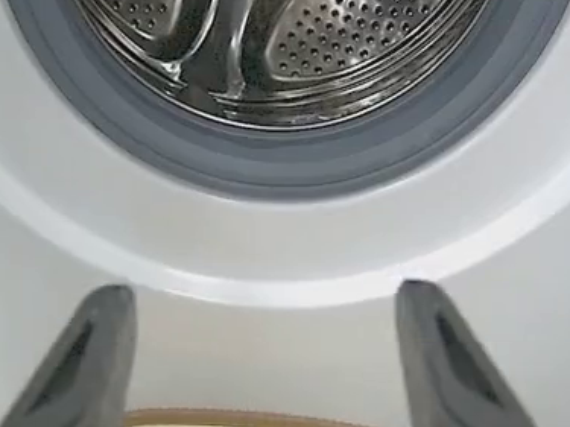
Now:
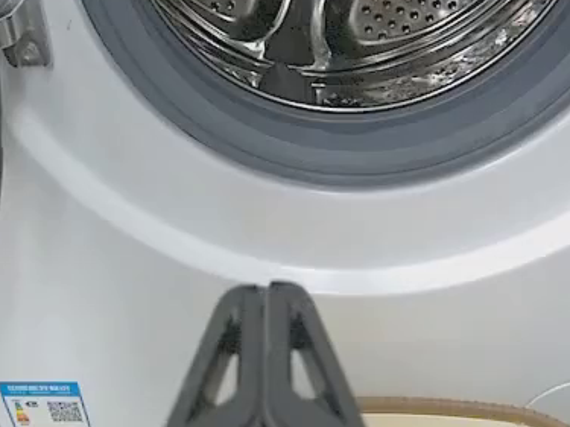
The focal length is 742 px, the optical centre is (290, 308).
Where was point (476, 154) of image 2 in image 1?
[372, 176]
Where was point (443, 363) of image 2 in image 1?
[324, 383]
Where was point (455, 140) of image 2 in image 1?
[353, 160]
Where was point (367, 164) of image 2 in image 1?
[267, 174]
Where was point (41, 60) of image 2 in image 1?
out of view
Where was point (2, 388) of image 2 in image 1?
out of view
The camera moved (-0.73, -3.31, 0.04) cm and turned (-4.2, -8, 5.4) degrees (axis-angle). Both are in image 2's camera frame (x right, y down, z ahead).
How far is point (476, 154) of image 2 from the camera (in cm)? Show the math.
Match in image 1: (372, 176)
Lens distortion: small
With the camera's turn undone = (372, 176) rotated by (4.2, 8, -5.4) degrees = (465, 103)
Shift in y = 103 − 154 = -51 px
Pixels from centre = 103 − 308 = -205 px
Depth = (focal length × move down − pixels from centre × move ahead) ÷ shift = (742 × (-3.31) − (-205) × 0.04) ÷ (-51) = (-2456.02 − (-8.2)) ÷ (-51) = -2447.82 ÷ (-51) = 48.0 cm
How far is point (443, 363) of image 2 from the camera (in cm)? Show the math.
Match in image 1: (324, 383)
Lens distortion: small
With the camera's turn undone = (324, 383) rotated by (4.2, 8, -5.4) degrees = (433, 321)
Shift in y = 321 − 363 = -42 px
Pixels from centre = 321 − 308 = 13 px
Depth = (focal length × move down − pixels from centre × move ahead) ÷ shift = (742 × (-3.31) − 13 × 0.04) ÷ (-42) = (-2456.02 − 0.52) ÷ (-42) = -2456.54 ÷ (-42) = 58.5 cm
